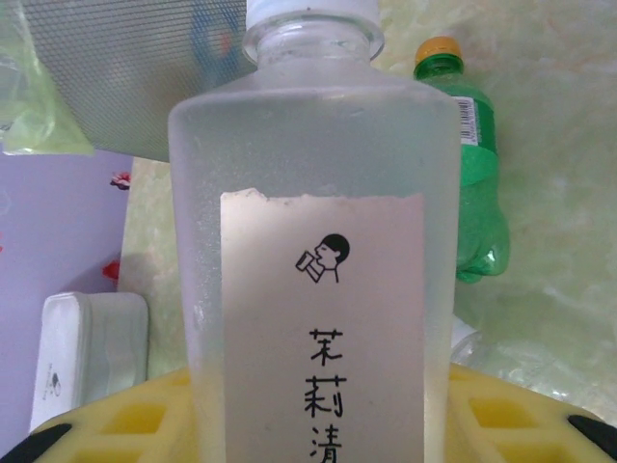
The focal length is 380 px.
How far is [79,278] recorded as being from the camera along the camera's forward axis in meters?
0.672

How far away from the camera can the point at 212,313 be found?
0.198 ft

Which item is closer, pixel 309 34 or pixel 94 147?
pixel 309 34

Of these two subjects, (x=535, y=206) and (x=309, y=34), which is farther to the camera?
(x=535, y=206)

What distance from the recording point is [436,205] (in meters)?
0.060

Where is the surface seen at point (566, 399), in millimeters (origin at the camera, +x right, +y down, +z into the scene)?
(138, 91, 200)

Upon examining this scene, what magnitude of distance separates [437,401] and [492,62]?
25.9 cm

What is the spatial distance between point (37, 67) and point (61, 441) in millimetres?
230

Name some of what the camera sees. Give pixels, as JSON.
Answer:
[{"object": "frosted clear bottle", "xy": [308, 174]}]

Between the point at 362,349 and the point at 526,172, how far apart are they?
8.59 inches

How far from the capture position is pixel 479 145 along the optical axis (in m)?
0.204

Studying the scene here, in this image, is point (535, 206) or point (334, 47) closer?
point (334, 47)

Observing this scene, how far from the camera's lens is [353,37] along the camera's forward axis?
0.246ft

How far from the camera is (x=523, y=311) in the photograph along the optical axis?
0.722 ft

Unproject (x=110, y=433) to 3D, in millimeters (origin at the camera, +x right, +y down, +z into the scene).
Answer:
(-33, 33, 61)

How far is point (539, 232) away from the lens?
0.721ft

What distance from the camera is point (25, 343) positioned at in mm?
612

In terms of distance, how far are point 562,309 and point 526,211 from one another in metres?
0.059
